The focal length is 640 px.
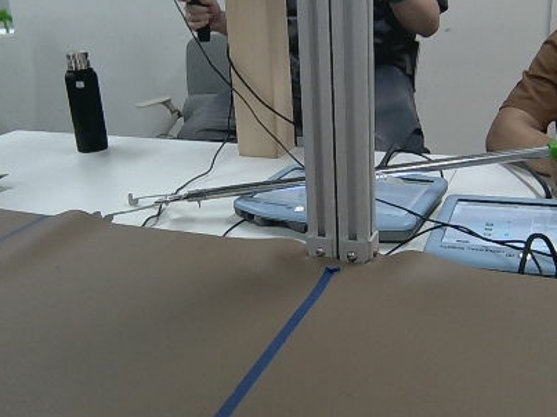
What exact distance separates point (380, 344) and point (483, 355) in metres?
0.077

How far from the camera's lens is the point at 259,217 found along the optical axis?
98.5cm

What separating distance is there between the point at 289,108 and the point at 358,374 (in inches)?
37.67

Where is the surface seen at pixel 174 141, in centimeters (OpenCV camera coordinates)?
(-24.4, -15.8, 151.0)

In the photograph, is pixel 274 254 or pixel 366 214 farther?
pixel 274 254

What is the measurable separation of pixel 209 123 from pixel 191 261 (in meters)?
0.959

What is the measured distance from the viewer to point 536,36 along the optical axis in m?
2.231

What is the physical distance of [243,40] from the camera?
127.7 centimetres

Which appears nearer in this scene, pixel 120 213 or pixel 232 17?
pixel 120 213

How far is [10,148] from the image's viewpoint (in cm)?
154.2

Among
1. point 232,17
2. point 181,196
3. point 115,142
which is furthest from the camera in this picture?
point 115,142

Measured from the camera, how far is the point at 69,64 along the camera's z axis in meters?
1.413

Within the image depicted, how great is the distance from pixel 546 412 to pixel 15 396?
369 mm

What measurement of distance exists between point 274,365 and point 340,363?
0.163ft

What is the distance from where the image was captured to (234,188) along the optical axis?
1.040 m

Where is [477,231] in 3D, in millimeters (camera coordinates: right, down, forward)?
(271, 31, 863)

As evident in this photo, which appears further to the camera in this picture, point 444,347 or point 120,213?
point 120,213

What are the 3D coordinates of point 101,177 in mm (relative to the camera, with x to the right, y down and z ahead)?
(-352, -62, 1284)

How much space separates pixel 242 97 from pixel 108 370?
0.897m

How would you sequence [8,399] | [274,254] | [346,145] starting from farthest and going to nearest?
[274,254], [346,145], [8,399]

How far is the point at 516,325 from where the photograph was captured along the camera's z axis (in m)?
0.510

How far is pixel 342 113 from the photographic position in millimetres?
571

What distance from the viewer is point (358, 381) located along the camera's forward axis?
458mm
